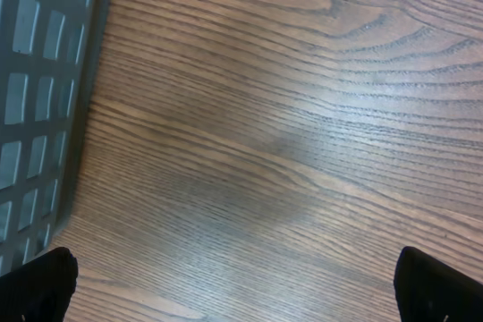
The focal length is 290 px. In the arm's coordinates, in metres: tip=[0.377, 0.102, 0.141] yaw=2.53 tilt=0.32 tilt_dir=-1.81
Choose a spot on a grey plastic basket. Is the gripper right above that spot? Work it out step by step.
Grey plastic basket: at (20, 58)
Spot straight below the gripper: (250, 175)
Offset right in the image ≈ -0.109 m
Offset up in the image ≈ 0.076 m
Image right, in the arm's axes = (cos(yaw), sin(yaw)) = (cos(2.53), sin(2.53)) = (-0.819, 0.574)
Image up, in the arm's axes = (-sin(yaw), cos(yaw)) = (-0.574, -0.819)
Move = offset right * image right + offset up * image up = -0.109 * (-0.819, 0.574) + 0.076 * (-0.574, -0.819) = (0.046, -0.125) m
Target = tip + move = (0.377, 0.102) + (0.046, -0.125) = (0.423, -0.023) m
Length of the move = sqrt(0.046^2 + (-0.125)^2) = 0.133 m
Lined up (within 0.02 m)? 0.133 >= 0.02, so no
